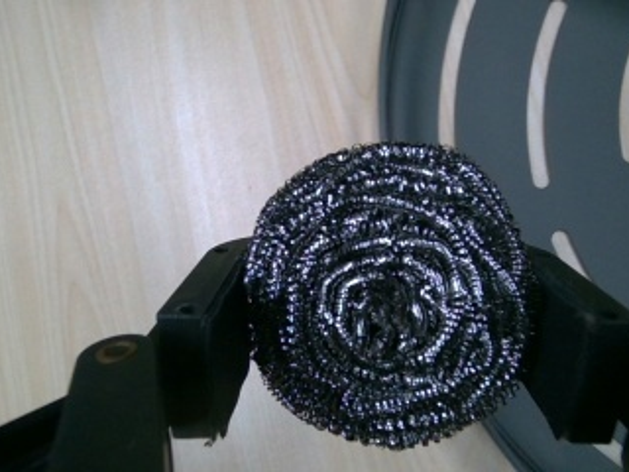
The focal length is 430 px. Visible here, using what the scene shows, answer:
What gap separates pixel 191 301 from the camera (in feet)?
0.230

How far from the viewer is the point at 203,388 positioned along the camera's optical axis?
6.8 cm

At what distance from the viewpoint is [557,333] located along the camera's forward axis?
0.233 feet

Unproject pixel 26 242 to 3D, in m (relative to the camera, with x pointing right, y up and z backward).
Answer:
(-0.151, -0.004, -0.230)

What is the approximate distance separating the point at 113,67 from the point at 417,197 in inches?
8.51

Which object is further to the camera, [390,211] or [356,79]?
[356,79]

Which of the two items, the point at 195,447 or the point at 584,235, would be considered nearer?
the point at 584,235

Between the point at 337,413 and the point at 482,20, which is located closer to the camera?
the point at 337,413

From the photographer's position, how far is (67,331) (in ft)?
0.739

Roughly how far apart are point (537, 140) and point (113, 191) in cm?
20.9

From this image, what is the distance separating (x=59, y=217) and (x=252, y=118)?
114 mm

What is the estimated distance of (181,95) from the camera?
0.718 feet

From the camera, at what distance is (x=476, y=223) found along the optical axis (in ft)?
0.214

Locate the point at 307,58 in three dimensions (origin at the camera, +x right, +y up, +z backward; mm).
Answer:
(-3, 87, -209)

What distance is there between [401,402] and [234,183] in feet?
0.531

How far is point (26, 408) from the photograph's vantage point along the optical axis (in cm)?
22.8

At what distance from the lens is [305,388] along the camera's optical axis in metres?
0.072

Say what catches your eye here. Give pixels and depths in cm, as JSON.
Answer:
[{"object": "bare table", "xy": [114, 148], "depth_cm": 22.3}, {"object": "corner shower caddy", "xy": [606, 118], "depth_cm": 18.7}]
